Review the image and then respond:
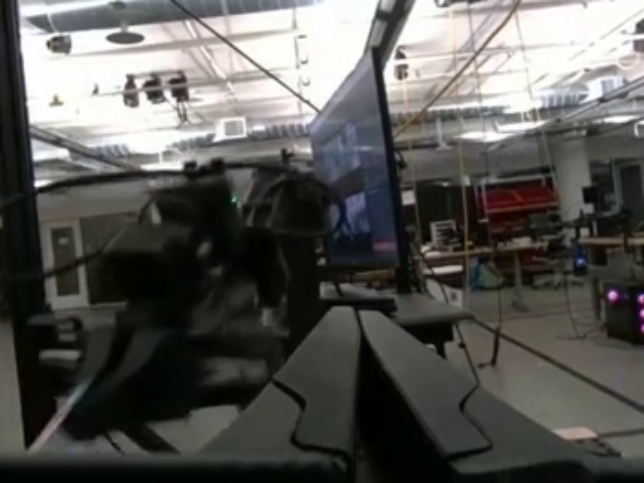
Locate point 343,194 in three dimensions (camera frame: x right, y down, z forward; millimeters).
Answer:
(49, -112, 1434)

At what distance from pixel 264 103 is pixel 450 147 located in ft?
5.551

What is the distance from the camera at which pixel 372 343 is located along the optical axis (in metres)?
0.091

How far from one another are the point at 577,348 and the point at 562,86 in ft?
7.595

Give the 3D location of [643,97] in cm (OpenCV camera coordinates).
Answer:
(286.2, -128.3, 536.8)

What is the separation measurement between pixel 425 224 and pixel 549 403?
2130 millimetres

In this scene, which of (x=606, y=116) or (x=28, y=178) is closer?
(x=28, y=178)

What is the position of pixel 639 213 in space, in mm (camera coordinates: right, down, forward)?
(2830, -254, 5389)

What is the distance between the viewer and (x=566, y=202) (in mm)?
5413

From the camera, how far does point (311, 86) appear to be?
509.4 centimetres

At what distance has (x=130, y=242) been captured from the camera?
1.252ft

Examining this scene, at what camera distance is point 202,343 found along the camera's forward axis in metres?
0.367

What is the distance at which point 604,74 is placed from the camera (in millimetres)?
5350

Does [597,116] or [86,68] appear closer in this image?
[86,68]

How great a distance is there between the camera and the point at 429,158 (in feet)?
17.429

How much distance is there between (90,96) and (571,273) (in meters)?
4.572

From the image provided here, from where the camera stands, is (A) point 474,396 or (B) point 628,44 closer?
(A) point 474,396

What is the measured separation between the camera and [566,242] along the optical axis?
5447mm

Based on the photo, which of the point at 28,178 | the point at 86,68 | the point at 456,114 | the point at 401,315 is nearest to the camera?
the point at 28,178

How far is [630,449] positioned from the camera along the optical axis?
2870 millimetres

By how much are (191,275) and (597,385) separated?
3.977m

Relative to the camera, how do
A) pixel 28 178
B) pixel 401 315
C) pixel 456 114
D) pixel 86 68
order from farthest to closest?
pixel 456 114, pixel 86 68, pixel 401 315, pixel 28 178

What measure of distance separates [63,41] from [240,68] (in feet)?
5.043
